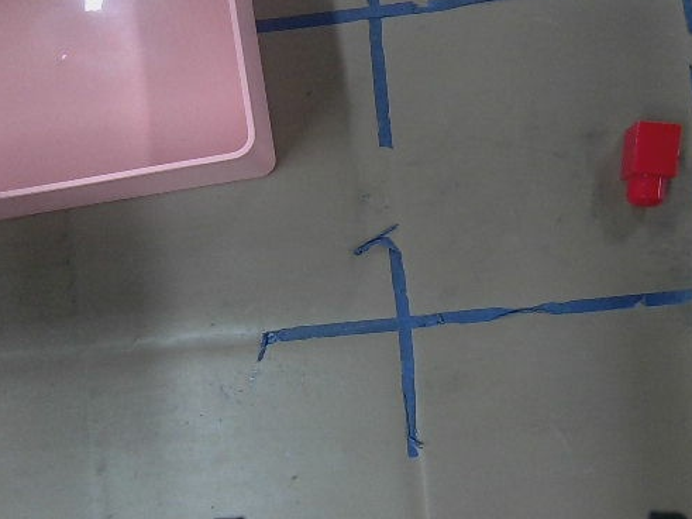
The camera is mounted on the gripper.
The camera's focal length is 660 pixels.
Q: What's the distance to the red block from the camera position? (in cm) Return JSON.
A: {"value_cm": 46.0}
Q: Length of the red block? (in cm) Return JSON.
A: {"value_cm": 5.9}
